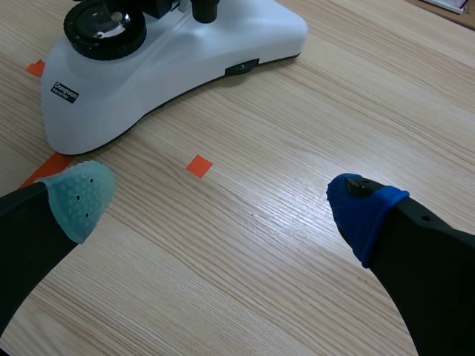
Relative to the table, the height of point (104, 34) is 0.09 meters.
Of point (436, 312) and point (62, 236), point (62, 236) is lower.
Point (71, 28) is 0.08 meters above the table.
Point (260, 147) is 0.00 meters above the table.
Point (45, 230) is 0.17 meters above the table.
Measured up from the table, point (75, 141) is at 0.03 meters.
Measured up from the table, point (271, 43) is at 0.04 meters.
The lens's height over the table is 0.26 meters.
